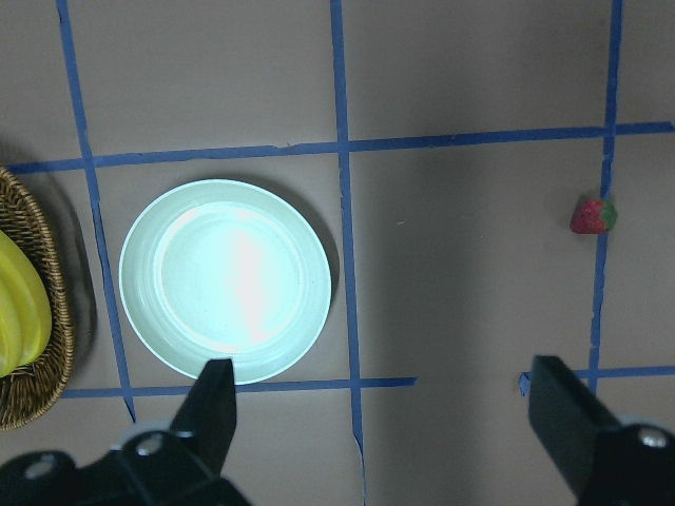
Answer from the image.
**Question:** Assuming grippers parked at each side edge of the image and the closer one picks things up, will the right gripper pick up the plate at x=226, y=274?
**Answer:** no

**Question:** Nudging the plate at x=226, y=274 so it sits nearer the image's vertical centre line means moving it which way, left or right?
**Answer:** right

